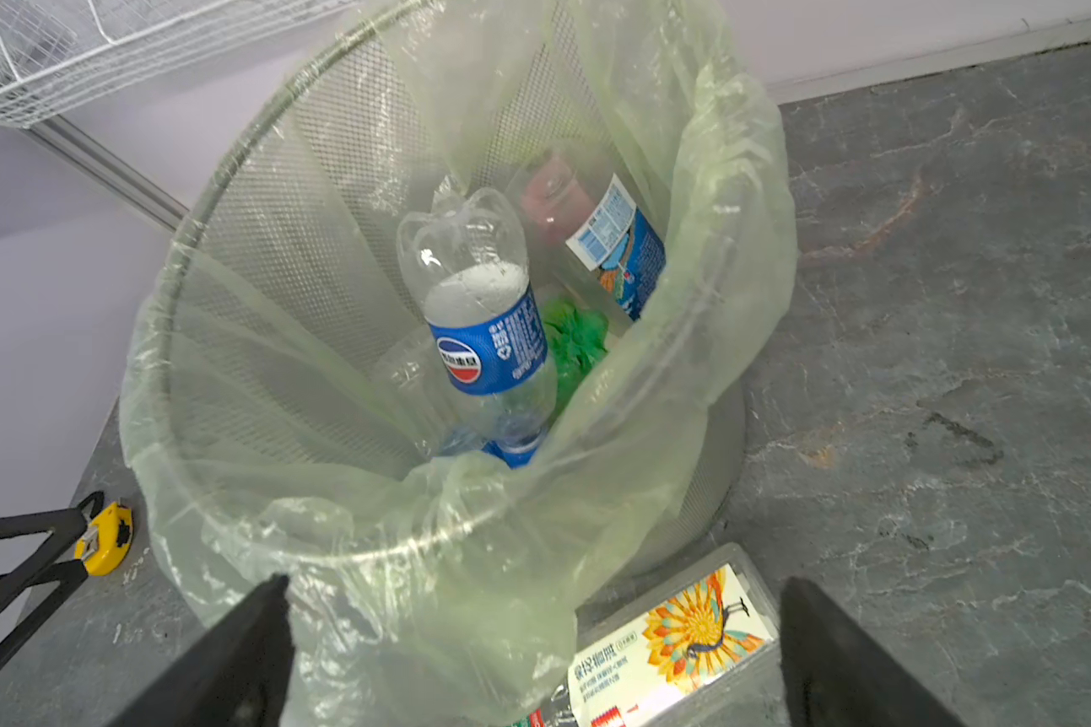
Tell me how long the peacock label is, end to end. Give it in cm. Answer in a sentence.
My estimate is 11.4 centimetres.
